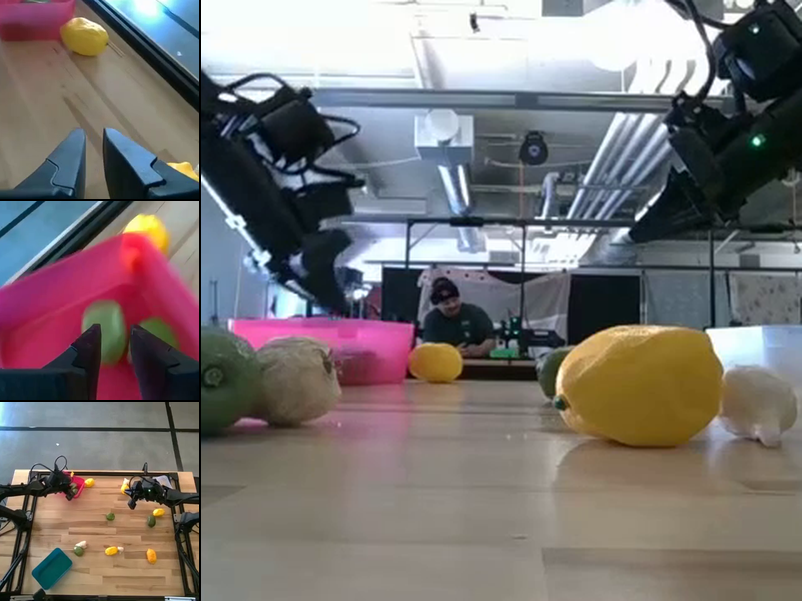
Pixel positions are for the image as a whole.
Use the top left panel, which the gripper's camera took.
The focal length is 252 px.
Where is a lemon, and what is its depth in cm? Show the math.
Position in the image: (85, 35)
Edge pixels: (62, 27), (105, 46)
Apparent size = √((105 − 62)² + (46 − 27)²) = 47 px
Physical size ≈ 6.7 cm
Distance from the camera = focal length × physical size / apparent size = 252 × 6.7 / 47 = 35.9 cm
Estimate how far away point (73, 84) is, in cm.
33.4
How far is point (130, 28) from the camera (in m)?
0.40
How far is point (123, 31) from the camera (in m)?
0.40
